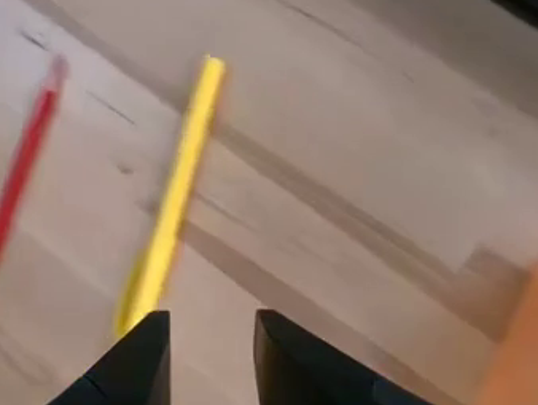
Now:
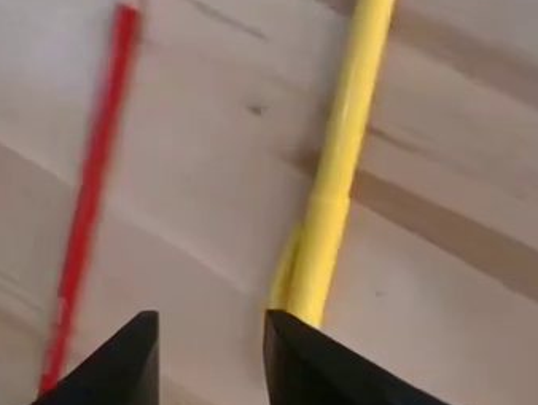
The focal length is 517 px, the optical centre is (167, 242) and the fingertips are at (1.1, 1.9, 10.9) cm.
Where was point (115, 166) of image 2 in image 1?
[27, 195]
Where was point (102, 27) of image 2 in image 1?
[29, 99]
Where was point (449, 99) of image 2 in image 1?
[243, 181]
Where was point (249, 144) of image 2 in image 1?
[119, 193]
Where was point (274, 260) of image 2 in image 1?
[126, 275]
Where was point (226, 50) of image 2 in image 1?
[110, 128]
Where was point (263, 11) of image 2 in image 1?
[136, 108]
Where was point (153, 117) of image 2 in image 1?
[57, 165]
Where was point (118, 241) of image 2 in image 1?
[21, 249]
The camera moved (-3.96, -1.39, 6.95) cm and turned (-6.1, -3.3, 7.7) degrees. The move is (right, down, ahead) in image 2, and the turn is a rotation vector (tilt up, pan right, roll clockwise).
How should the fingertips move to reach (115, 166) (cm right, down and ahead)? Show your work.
In image 1: (27, 195)
Lens distortion: small
With the camera's turn undone = (27, 195) rotated by (6.1, 3.3, -7.7) degrees = (48, 157)
Shift in x = 48 − 115 = -67 px
Pixels from centre = 48 − 167 = -119 px
Depth = (focal length × move right − pixels from centre × move ahead) / shift = (517 × (-3.96) − (-119) × 6.95) / (-67) = (-2047.32 − (-827.05)) / (-67) = -1220.27 / (-67) = 18.2 cm
Right of the camera = (x − centre x) × depth / focal length = (115 − 167) × 18.2 / 517 = -1.8 cm
Down from the camera = (y − centre y) × depth / focal length = (166 − 242) × 18.2 / 517 = -2.7 cm
From the fingertips = (right, down, depth) − fingertips = (-1.8, -2.7, 18.2) − (1.1, 1.9, 10.9) = (-2.9, -4.6, 7.3) cm
Would the fingertips close on that exact spot? no
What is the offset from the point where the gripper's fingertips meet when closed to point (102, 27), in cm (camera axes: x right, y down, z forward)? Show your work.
In image 1: (29, 99)
Lens distortion: small
With the camera's turn undone = (29, 99) rotated by (6.1, 3.3, -7.7) degrees = (34, 59)
Shift in x = 34 − 102 = -68 px
Pixels from centre = 34 − 167 = -133 px
Depth = (focal length × move right − pixels from centre × move ahead) / shift = (517 × (-3.96) − (-133) × 6.95) / (-68) = (-2047.32 − (-924.35)) / (-68) = -1122.97 / (-68) = 16.5 cm
Right of the camera = (x − centre x) × depth / focal length = (102 − 167) × 16.5 / 517 = -2.1 cm
Down from the camera = (y − centre y) × depth / focal length = (27 − 242) × 16.5 / 517 = -6.9 cm
From the fingertips = (right, down, depth) − fingertips = (-2.1, -6.9, 16.5) − (1.1, 1.9, 10.9) = (-3.2, -8.8, 5.6) cm
Would the fingertips close on that exact spot? no
